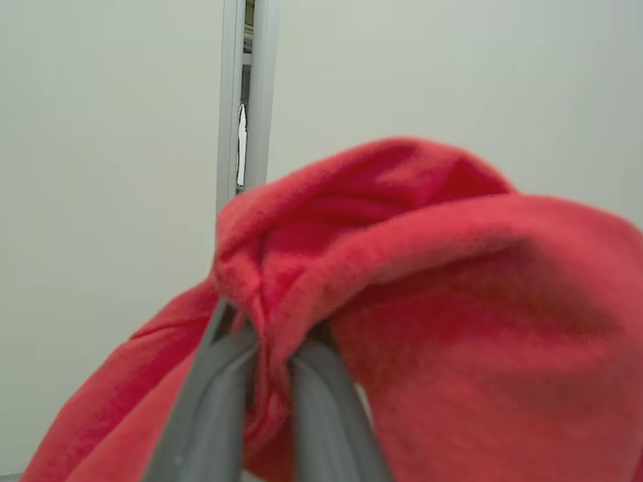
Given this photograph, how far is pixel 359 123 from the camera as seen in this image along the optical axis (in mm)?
774

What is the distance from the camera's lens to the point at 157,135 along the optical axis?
663mm

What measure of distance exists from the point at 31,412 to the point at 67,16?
602 mm

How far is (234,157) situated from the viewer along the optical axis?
28.17 inches

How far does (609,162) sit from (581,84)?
0.609 feet

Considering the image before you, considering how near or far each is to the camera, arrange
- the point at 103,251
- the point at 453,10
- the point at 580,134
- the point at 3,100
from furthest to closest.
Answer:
the point at 580,134, the point at 453,10, the point at 103,251, the point at 3,100

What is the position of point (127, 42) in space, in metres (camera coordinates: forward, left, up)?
(0.618, 0.271, 0.278)

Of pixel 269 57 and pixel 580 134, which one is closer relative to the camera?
pixel 269 57

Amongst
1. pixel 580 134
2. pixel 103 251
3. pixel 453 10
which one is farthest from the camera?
pixel 580 134

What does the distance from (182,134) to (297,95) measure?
0.189m

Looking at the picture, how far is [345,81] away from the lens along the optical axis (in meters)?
0.746

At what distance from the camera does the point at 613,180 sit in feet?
3.342

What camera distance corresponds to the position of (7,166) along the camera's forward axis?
1.950 feet

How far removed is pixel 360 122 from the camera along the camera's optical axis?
77.3 centimetres

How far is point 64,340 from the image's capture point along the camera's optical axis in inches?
26.67

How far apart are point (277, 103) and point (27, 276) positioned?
46.0cm

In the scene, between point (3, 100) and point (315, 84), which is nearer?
point (3, 100)

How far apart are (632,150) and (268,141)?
78.7 centimetres

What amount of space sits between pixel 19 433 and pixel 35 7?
2.113 ft

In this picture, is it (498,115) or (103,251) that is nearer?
(103,251)

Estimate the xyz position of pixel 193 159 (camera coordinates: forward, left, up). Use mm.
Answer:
(691, 197, 126)

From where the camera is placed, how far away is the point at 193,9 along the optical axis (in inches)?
25.20

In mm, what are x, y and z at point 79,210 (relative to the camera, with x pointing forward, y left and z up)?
(644, 357, 45)
